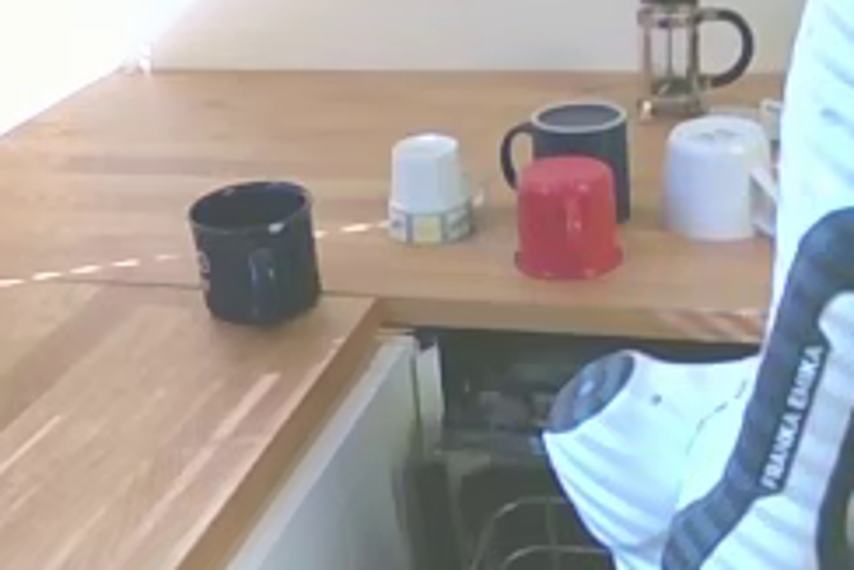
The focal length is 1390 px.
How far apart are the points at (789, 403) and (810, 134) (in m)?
0.130
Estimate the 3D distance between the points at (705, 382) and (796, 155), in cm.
18.3
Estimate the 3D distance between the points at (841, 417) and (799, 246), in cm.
8.6
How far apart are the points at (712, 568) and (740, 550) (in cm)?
1.9
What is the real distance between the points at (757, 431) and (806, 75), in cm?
17.5
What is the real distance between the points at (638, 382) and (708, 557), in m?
0.127
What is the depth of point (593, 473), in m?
0.809
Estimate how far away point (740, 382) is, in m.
0.801
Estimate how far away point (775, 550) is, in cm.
69.8
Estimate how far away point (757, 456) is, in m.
0.686
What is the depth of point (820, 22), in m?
0.647
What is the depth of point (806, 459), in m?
0.680
